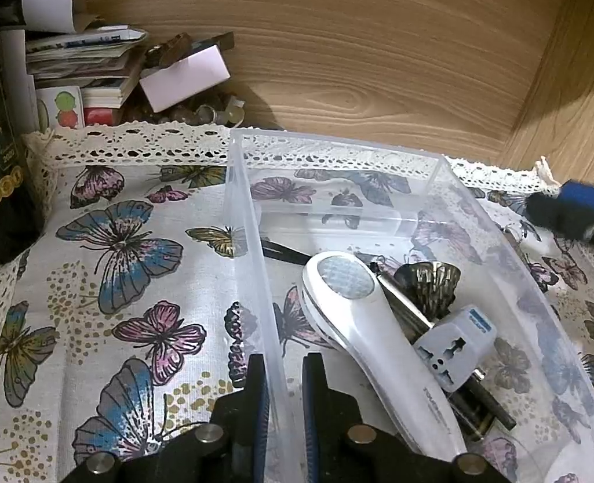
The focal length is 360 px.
The spot at pixel <406, 389> is at a depth of 15.7 centimetres.
In this photo, of the spot at pixel <101, 170> and the spot at pixel <484, 450>, the one closer to the camera is the spot at pixel <484, 450>.
The straight-line distance between the spot at pixel <101, 170> and the spot at pixel <496, 221> is 39.2 centimetres.
